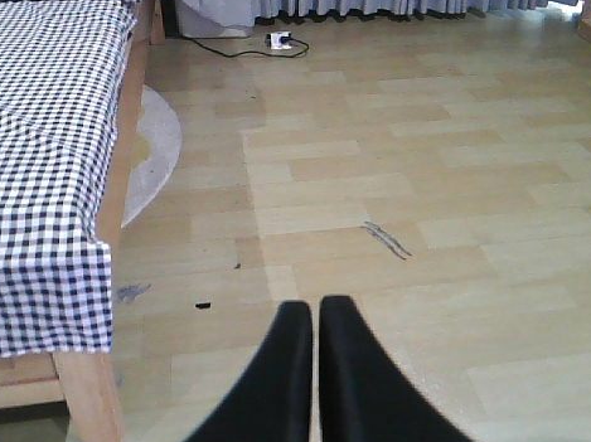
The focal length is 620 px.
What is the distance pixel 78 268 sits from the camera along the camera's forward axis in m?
0.908

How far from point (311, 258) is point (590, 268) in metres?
0.710

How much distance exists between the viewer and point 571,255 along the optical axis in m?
1.642

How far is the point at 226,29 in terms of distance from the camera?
114.49 inches

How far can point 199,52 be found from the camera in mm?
2793

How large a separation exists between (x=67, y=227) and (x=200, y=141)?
48.60 inches

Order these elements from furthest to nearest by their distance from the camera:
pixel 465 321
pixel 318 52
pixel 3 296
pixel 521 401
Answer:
pixel 318 52 → pixel 465 321 → pixel 521 401 → pixel 3 296

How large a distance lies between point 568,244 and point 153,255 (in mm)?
1099

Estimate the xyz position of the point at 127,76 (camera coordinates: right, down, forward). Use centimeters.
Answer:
(-43.4, -37.6, 161.6)

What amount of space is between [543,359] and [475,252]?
36.4 cm

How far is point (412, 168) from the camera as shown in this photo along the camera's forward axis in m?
1.990

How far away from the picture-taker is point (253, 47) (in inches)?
112.05

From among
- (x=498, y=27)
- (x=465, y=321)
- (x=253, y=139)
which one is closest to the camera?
(x=465, y=321)

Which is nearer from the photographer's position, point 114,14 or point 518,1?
point 114,14

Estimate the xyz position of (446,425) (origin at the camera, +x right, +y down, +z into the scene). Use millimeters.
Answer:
(18, 24, 76)

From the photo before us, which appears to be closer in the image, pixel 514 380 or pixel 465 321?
pixel 514 380

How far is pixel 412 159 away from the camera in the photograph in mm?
2035

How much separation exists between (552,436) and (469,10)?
260.7cm

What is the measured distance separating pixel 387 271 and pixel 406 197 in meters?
0.350

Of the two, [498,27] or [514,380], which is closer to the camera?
[514,380]

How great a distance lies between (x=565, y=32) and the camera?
119.80 inches

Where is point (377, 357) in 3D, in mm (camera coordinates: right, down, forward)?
(12, 21, 95)

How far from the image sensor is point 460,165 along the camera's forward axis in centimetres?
200.7
